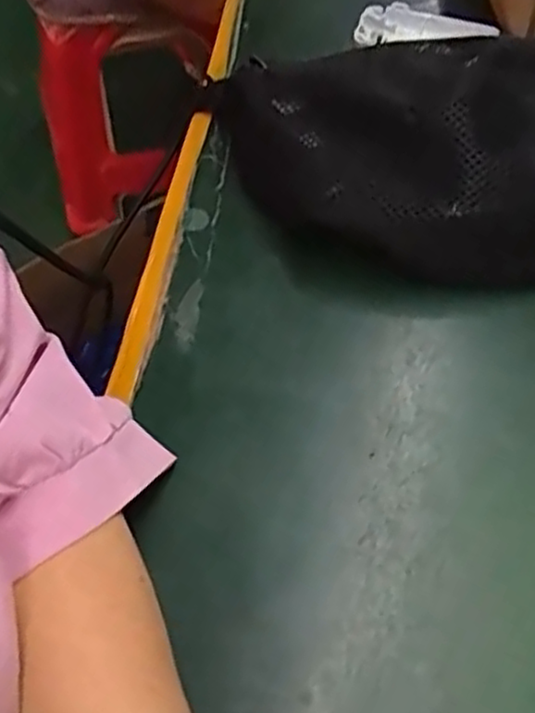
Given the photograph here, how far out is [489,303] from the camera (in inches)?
15.81

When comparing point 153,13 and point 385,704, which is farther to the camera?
point 153,13

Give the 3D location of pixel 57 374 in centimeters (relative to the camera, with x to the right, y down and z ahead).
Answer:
(-9.1, 0.8, 32.0)

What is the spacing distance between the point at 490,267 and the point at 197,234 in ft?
0.570

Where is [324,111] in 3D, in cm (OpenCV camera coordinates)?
(3.3, -14.0, 42.9)

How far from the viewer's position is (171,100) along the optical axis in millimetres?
1574

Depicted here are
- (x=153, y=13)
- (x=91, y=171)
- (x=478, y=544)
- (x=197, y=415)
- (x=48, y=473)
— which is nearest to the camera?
(x=48, y=473)

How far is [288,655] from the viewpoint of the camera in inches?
12.58

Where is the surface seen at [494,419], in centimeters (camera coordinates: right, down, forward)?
(11.7, 3.2, 37.1)

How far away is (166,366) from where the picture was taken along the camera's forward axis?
0.404m

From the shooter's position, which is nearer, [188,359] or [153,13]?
[188,359]

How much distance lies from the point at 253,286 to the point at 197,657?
0.209 metres

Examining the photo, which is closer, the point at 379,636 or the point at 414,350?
the point at 379,636

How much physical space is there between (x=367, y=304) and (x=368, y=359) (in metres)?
0.037

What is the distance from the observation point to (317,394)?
0.390m

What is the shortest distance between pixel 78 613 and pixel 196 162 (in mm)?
298

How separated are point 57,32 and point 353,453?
88.2 centimetres

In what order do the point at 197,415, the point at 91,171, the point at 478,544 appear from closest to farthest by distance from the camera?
the point at 478,544
the point at 197,415
the point at 91,171

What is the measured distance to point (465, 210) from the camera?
1.274 ft

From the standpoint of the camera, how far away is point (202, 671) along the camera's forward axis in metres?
0.318

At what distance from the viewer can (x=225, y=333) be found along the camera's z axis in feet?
1.359

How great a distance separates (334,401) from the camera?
38.7 cm

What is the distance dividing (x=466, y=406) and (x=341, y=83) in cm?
19.7
